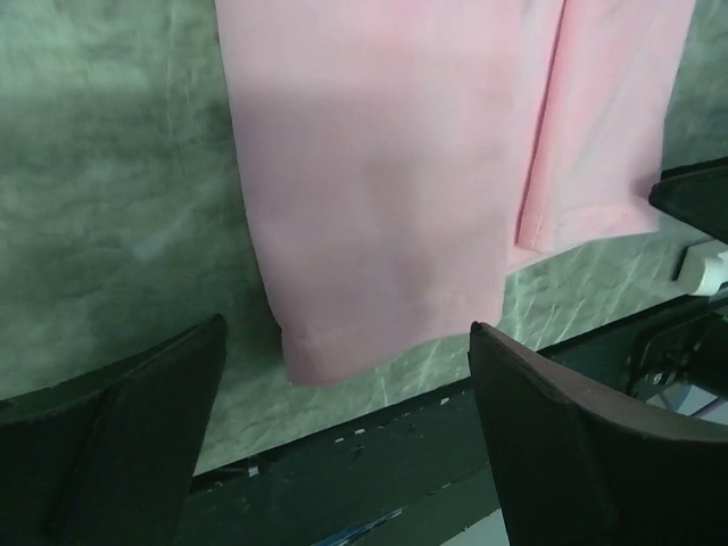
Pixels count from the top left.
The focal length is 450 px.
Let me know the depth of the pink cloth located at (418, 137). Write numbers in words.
sixteen centimetres

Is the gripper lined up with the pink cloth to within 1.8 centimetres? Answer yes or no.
no

